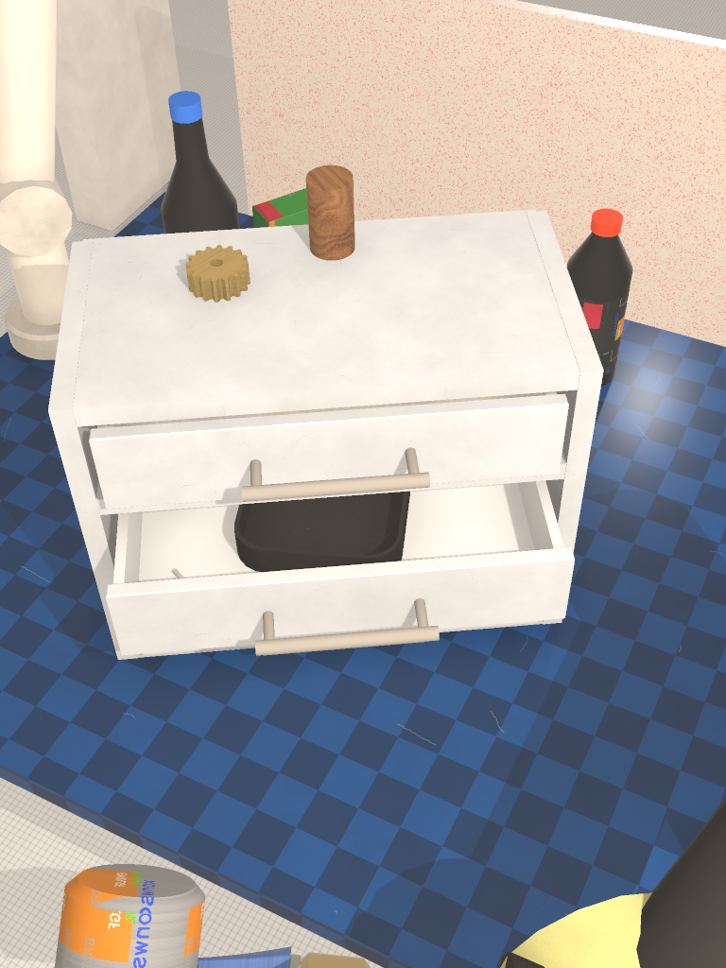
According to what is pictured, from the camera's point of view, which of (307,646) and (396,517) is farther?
(396,517)

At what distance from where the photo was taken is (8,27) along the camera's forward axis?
1.08m

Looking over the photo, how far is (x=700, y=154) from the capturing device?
1.40m

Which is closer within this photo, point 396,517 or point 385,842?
point 385,842

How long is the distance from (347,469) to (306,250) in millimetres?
195

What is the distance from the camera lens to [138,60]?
2547mm

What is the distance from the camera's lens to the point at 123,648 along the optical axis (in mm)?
886

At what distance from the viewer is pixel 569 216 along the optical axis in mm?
1536

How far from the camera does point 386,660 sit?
101.9cm

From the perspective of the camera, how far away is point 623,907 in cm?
61.6

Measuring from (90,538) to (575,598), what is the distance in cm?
43.3

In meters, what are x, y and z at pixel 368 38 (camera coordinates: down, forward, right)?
(-0.566, 1.500, 0.007)

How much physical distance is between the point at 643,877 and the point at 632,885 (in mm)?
10

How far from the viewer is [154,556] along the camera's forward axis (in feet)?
3.15

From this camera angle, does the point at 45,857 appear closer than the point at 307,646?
No

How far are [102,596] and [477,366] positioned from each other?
363 millimetres

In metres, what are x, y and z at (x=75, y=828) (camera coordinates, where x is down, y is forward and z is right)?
(0.478, 1.638, -0.399)
